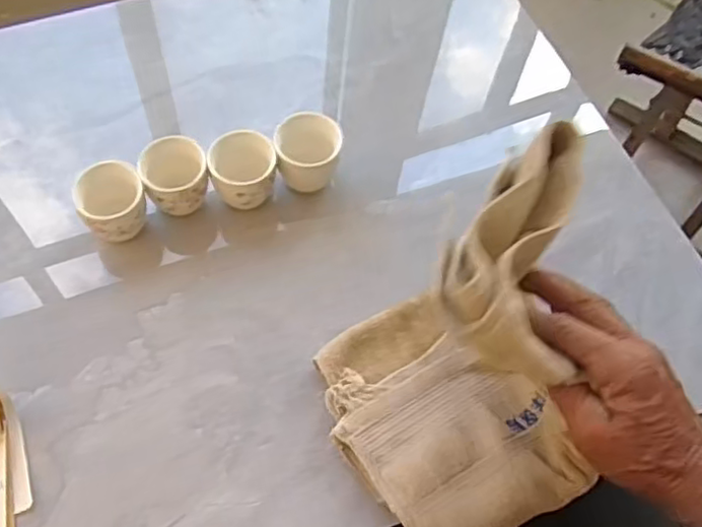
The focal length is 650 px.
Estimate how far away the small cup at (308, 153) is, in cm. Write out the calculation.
Edges: (308, 112), (308, 195)
True span ≈ 7.3 cm
Span in the image = 195 − 112 = 83 px
Distance = focal length × true span ÷ span in the image = 650 × 7.3 ÷ 83 = 57.2 cm
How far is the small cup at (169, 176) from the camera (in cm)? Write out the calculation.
Edges: (174, 135), (174, 217)
True span ≈ 7.1 cm
Span in the image = 217 − 135 = 82 px
Distance = focal length × true span ÷ span in the image = 650 × 7.1 ÷ 82 = 56.3 cm
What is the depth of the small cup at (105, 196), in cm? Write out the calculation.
Edges: (109, 160), (109, 243)
True span ≈ 7.0 cm
Span in the image = 243 − 160 = 83 px
Distance = focal length × true span ÷ span in the image = 650 × 7.0 ÷ 83 = 54.8 cm
